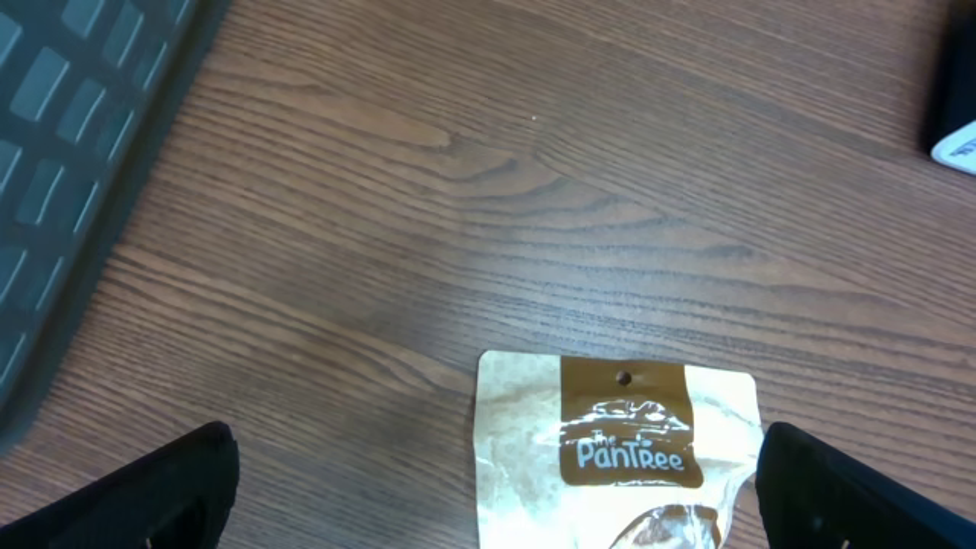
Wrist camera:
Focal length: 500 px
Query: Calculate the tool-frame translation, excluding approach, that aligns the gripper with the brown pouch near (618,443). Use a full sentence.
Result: Aligning the claw with the brown pouch near (618,443) in the gripper's own frame takes 6 cm to the right and 11 cm down.
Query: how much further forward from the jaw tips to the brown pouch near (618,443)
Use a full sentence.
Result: The forward offset of the brown pouch near (618,443) from the gripper's fingertips along the gripper's pointing direction is 11 cm.
